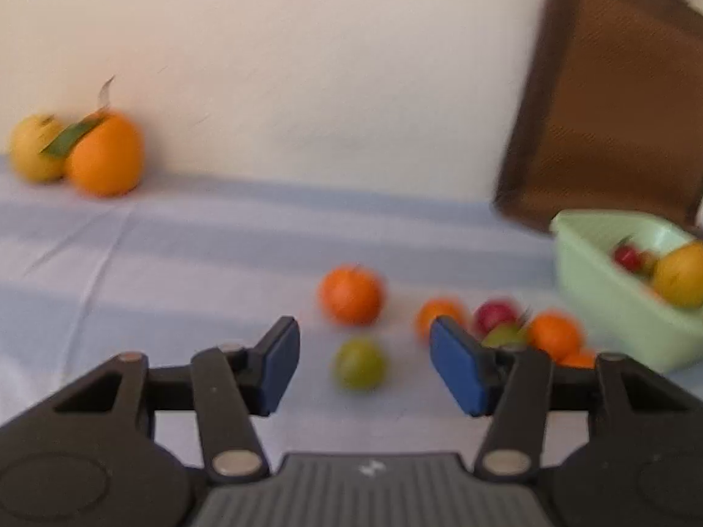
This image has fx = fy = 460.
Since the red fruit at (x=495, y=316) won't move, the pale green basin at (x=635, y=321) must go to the left in the image to meet it.
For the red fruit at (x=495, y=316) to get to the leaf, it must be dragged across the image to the left.
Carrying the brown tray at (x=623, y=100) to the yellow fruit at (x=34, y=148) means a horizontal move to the left in the frame.
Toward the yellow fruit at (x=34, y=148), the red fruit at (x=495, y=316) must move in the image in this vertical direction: up.
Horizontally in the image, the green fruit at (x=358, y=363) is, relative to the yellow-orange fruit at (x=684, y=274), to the left.
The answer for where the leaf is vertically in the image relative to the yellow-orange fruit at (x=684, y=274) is up.
